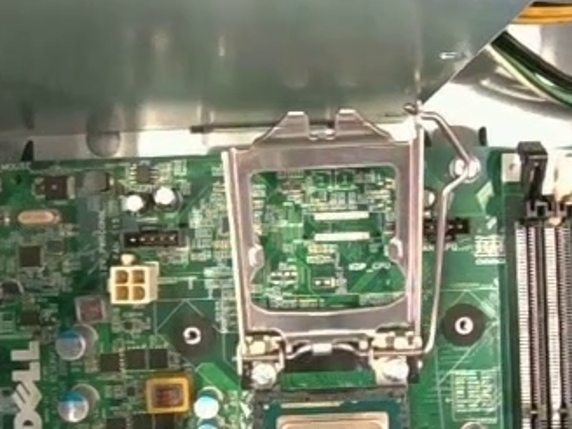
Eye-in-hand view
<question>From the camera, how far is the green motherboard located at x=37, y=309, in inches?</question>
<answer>About 7.5 inches.</answer>
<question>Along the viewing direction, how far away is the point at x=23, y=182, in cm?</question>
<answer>About 19.2 centimetres.</answer>
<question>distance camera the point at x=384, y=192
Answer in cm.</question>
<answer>About 19.3 centimetres.</answer>
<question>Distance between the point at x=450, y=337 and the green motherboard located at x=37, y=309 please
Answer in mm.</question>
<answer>About 115 millimetres.</answer>
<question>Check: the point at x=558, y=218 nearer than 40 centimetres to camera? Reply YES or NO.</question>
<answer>YES.</answer>
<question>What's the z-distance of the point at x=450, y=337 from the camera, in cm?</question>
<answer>About 19.1 centimetres.</answer>
